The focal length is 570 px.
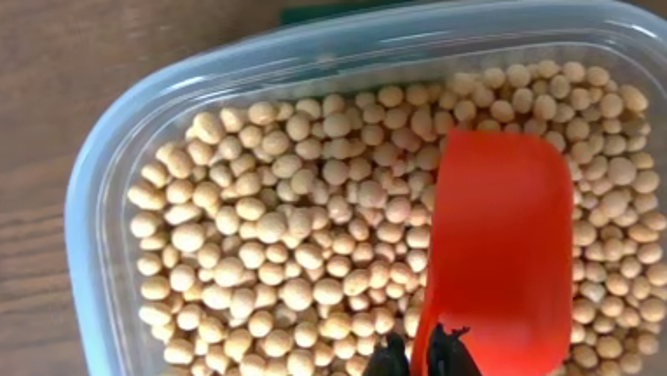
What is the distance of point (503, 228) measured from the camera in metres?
0.125

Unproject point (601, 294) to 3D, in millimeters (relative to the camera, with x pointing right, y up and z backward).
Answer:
(76, -30, -152)

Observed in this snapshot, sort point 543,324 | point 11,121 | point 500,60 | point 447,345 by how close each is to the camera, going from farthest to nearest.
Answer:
1. point 11,121
2. point 500,60
3. point 543,324
4. point 447,345

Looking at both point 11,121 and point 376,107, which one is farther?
point 11,121

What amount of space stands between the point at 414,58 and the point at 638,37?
5.4 centimetres

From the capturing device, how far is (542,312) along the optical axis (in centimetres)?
12.1

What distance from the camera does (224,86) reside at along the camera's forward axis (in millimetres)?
139

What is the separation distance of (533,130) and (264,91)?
73mm

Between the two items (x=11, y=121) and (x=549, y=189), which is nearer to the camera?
(x=549, y=189)

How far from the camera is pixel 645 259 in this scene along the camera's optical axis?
14.7cm

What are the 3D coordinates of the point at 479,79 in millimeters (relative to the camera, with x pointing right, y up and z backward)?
(40, 30, -153)

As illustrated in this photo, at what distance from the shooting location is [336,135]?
0.153 meters

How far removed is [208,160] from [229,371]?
5.4 centimetres

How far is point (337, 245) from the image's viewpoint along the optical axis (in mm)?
152

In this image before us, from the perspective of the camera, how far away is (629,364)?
5.80 inches

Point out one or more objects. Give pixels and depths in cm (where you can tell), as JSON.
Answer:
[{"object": "beans", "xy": [288, 247], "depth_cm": 15.1}, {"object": "clear plastic container", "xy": [114, 210]}, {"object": "red scoop", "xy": [500, 252], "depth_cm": 12.3}]

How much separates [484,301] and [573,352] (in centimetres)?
5.3

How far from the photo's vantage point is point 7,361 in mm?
215
